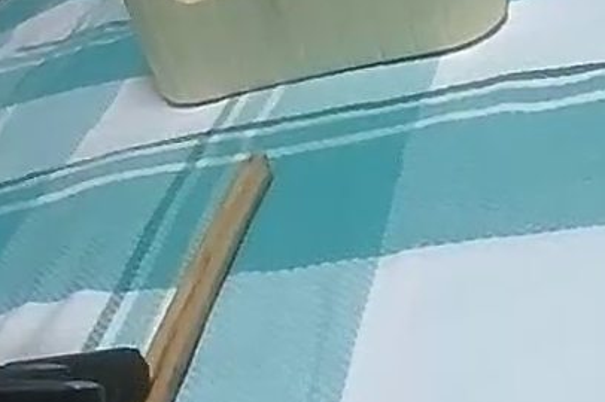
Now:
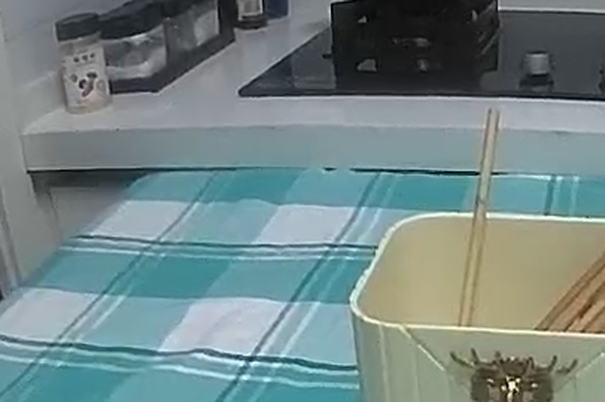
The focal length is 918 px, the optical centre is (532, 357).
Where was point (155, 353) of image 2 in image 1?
out of view
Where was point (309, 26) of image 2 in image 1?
out of view
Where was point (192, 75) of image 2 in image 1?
out of view
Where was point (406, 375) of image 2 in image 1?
out of view
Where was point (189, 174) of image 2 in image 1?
out of view
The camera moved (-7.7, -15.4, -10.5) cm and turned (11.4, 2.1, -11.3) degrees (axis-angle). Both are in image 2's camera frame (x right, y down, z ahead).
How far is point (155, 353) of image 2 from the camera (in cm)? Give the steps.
Same point in image 1: out of view, so can't triangulate
Depth by eye ≈ 63.0 cm
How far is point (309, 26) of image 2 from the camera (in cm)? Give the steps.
Same point in image 1: out of view, so can't triangulate
Depth by eye ≈ 127.7 cm
